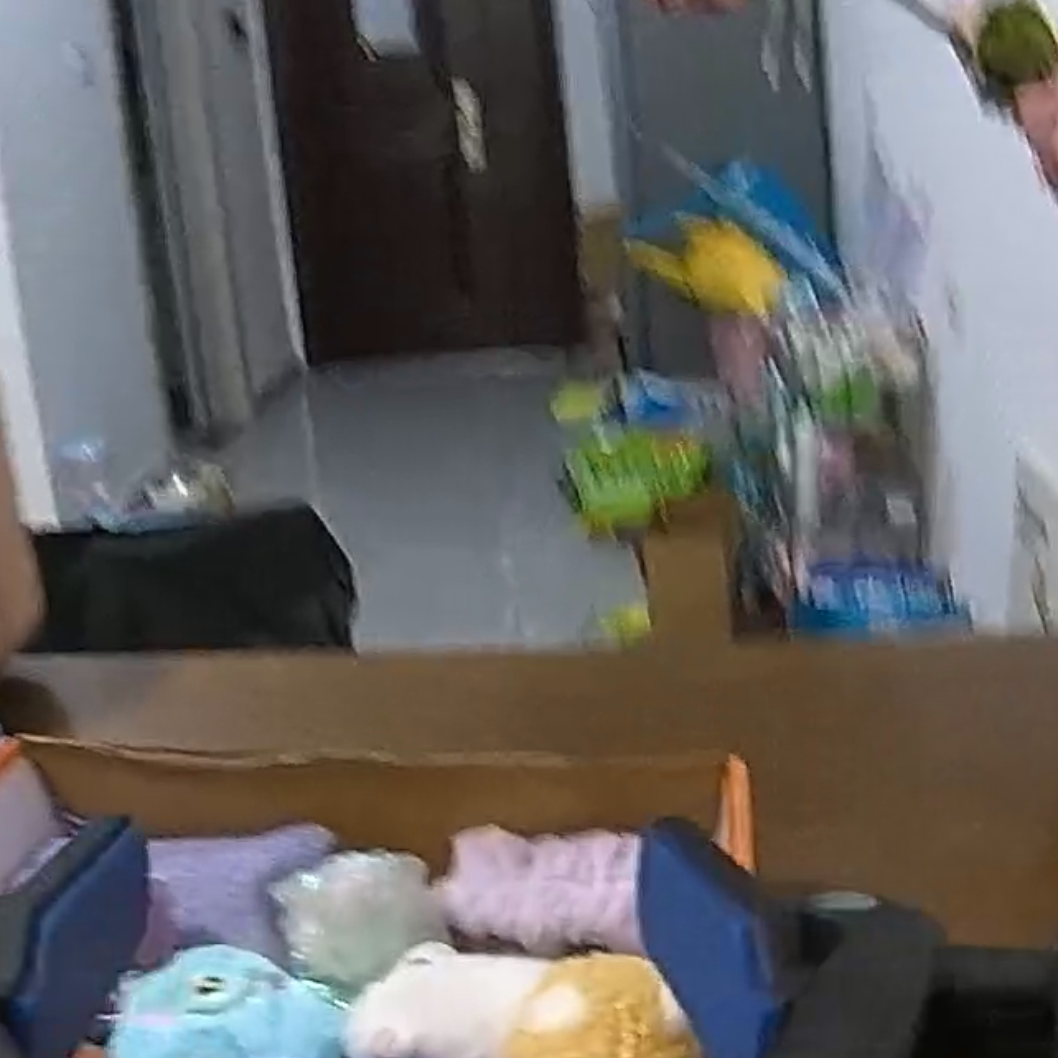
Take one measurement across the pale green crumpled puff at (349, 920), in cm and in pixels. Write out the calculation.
Real size ≈ 6.1 cm
Edge pixels: (287, 954), (431, 878)
Size in pixels = √((431 - 287)² + (954 - 878)²) = 163 px
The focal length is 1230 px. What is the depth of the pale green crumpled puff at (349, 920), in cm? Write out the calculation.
Depth = focal length × real size / size in pixels = 1230 × 6.1 / 163 = 46.0 cm
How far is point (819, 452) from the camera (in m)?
2.068
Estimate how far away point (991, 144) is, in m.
1.480
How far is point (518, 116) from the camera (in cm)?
452.9
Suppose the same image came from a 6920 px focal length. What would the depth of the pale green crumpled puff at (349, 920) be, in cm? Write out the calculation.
Depth = focal length × real size / size in pixels = 6920 × 6.1 / 163 = 259.0 cm
